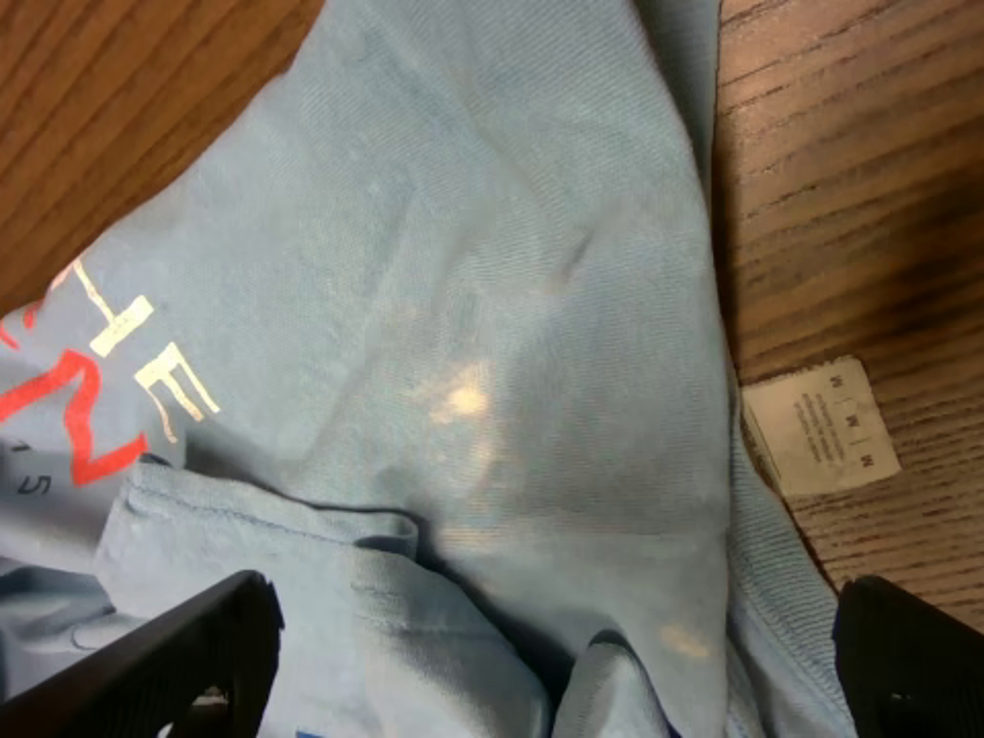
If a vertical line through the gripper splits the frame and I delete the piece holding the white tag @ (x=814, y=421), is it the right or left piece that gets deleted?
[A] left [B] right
B
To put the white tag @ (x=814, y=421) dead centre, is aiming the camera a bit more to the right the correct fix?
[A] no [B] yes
B
